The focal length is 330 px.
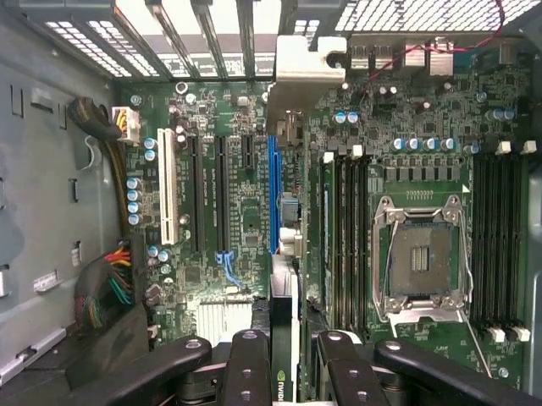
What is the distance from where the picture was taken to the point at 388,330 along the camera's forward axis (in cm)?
27.0

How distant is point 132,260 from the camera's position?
238mm

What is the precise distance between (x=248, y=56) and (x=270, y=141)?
64 millimetres

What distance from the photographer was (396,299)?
10.48 inches

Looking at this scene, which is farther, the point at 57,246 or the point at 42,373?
the point at 57,246

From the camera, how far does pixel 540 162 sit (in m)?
0.258

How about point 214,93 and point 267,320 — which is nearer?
point 267,320

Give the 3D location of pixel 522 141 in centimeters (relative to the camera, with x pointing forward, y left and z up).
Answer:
(26.2, -20.1, 5.2)

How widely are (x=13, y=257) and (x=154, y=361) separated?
0.108 m

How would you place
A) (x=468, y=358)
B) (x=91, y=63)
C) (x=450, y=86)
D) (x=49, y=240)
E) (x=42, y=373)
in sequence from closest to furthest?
1. (x=42, y=373)
2. (x=49, y=240)
3. (x=91, y=63)
4. (x=450, y=86)
5. (x=468, y=358)

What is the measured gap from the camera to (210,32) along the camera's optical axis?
0.177 m

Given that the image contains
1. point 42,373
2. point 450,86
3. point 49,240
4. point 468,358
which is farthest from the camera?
point 468,358

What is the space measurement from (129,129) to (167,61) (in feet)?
0.179

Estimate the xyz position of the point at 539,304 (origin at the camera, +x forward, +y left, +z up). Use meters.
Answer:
(0.263, -0.215, -0.078)

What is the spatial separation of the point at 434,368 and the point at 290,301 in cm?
5.9

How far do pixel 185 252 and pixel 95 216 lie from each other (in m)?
0.070

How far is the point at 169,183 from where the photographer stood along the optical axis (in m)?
0.246

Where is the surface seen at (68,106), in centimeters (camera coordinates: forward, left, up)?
(19.4, 11.9, 5.9)

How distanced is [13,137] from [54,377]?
11.0 cm

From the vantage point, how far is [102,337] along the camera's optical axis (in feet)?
0.594

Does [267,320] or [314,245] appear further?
[314,245]

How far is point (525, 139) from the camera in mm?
263

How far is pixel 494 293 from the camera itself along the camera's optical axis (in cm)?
27.1
